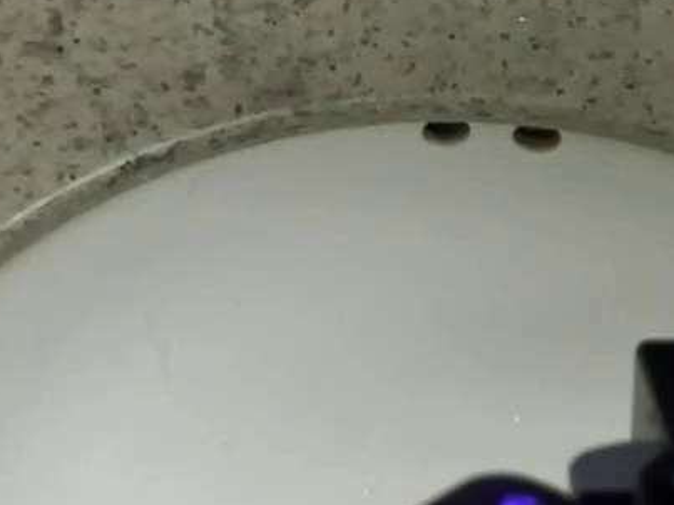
depth of the spot at (275, 378)
I need it in centimeters. Just the number.
Answer:
39
I'd like the distance from the camera to the white oval basin at (188, 403). I need it in centimeters. Just the number.
Answer:
39
The spot at (253, 315) is how far from the camera? I need it in centimeters. Just the number.
Answer:
39
Looking at this photo, what's the depth of the spot at (517, 365)? I need it in centimeters. Just the number.
Answer:
38
